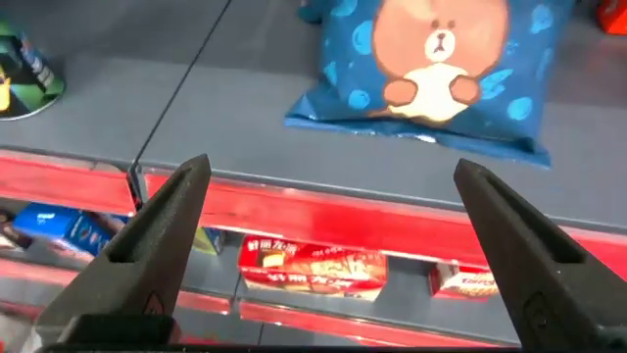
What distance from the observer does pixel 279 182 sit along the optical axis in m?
0.245

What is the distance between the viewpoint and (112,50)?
1.110 ft

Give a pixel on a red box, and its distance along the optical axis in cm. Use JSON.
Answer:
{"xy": [313, 267], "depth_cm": 52.4}

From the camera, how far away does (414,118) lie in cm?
23.8

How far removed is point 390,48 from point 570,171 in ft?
0.584

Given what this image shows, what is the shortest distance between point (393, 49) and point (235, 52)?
7.47 inches

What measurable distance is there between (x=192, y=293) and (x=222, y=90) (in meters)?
0.446

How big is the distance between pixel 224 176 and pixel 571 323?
222 millimetres

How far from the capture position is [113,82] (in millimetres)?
310

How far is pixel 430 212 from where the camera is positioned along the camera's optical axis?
0.765ft

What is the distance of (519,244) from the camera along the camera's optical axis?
85mm

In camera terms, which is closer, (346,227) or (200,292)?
(346,227)

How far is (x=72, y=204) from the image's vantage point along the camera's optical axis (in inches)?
10.98

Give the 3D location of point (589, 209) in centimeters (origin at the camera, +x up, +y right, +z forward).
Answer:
(-2.5, 20.2, 23.4)

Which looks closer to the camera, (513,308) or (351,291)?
(513,308)

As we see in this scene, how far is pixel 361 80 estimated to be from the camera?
22.6 cm

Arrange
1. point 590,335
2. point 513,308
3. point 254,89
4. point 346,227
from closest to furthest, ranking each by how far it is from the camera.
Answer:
point 590,335 → point 513,308 → point 346,227 → point 254,89

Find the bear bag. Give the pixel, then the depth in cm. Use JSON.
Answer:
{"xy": [442, 59], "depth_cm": 21.0}

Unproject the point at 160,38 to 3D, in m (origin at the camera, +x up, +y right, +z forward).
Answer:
(0.149, -0.168, 0.350)
